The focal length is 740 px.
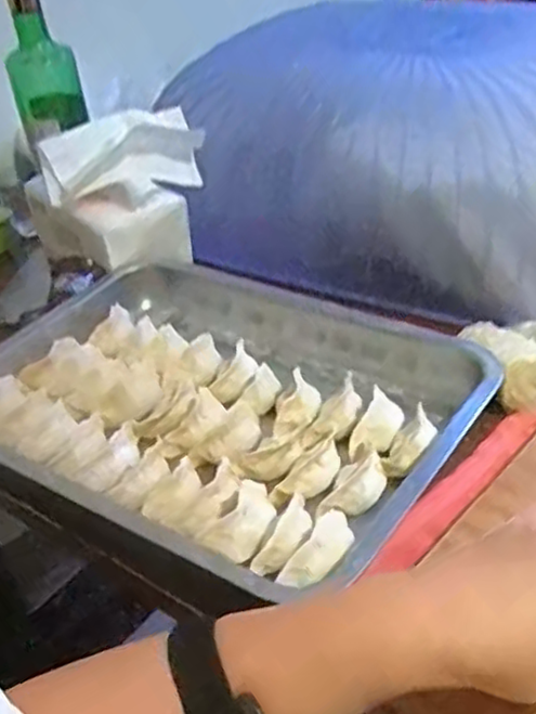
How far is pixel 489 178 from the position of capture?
0.587 meters

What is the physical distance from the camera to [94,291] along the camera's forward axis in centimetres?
67.1

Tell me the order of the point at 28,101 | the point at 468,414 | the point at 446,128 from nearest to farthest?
the point at 468,414
the point at 446,128
the point at 28,101

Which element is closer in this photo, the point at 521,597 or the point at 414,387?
the point at 521,597

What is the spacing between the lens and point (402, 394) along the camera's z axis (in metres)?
0.573

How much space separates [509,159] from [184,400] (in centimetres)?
30.1

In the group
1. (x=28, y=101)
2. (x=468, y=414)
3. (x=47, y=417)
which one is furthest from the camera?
(x=28, y=101)

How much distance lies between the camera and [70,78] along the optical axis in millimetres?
800

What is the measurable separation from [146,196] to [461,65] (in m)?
0.288

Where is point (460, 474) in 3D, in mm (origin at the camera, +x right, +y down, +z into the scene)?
(129, 79, 493)

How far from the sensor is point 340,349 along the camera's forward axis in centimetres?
62.7

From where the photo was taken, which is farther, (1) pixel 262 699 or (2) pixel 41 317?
(2) pixel 41 317

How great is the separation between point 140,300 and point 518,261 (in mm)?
324

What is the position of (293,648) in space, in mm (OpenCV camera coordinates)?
(11, 119, 290)

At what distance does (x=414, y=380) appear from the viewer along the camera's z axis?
0.586 metres

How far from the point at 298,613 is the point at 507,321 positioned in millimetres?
384

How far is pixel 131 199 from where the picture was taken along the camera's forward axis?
0.698 metres

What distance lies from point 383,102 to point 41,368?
1.174 ft

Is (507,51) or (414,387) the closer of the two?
(414,387)

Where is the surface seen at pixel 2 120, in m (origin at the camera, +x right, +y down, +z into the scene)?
(-0.338, -0.293, 0.999)

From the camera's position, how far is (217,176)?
72.9cm

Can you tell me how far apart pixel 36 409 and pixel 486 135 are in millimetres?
397

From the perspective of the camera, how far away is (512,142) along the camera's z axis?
59.4 centimetres
